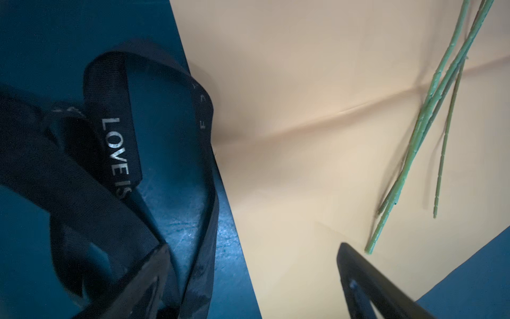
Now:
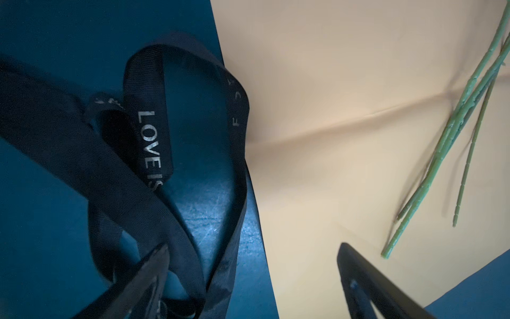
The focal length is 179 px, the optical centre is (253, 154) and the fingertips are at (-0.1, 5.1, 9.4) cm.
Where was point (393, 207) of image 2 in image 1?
[373, 203]
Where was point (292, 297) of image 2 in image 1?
[276, 300]
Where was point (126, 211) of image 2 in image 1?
[92, 221]
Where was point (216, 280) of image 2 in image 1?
[191, 287]
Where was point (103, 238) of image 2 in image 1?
[69, 250]
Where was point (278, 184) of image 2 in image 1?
[252, 185]
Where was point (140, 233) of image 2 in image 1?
[108, 243]
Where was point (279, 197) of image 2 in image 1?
[254, 198]
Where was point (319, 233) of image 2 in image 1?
[299, 232]
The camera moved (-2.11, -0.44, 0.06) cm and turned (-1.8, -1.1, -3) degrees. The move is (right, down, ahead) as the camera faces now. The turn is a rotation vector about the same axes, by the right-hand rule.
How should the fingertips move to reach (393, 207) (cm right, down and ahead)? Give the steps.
In image 1: (373, 203)
Lens distortion: small
Corrected for the turn = (373, 203) rotated by (1.8, 1.1, 3) degrees = (374, 204)
Parallax in x = 374 - 393 = -19 px
Pixels from centre = 374 - 253 = 121 px
Depth = (focal length * move right - pixels from centre * move ahead) / parallax = (179 * (-2.11) - 121 * 0.06) / (-19) = (-377.69 - 7.26) / (-19) = -384.95 / (-19) = 20.3 cm
Right of the camera ≈ 16.0 cm
Down from the camera ≈ 5.7 cm
Offset = (right, down, depth) - fingertips = (16.0, 5.7, 20.3) - (-0.1, 5.1, 9.4) = (16.1, 0.6, 10.9) cm
Is that point where the fingertips would close? no
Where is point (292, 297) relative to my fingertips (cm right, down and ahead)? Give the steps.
In image 1: (276, 300)
Lens distortion: small
Corrected for the turn = (276, 300) rotated by (1.8, 1.1, 3) degrees = (272, 292)
Parallax in x = 272 - 292 = -20 px
Pixels from centre = 272 - 253 = 19 px
Depth = (focal length * move right - pixels from centre * move ahead) / parallax = (179 * (-2.11) - 19 * 0.06) / (-20) = (-377.69 - 1.14) / (-20) = -378.83 / (-20) = 18.9 cm
Right of the camera ≈ 4.2 cm
Down from the camera ≈ 14.2 cm
Offset = (right, down, depth) - fingertips = (4.2, 14.2, 18.9) - (-0.1, 5.1, 9.4) = (4.3, 9.1, 9.5) cm
Is that point where the fingertips would close? no
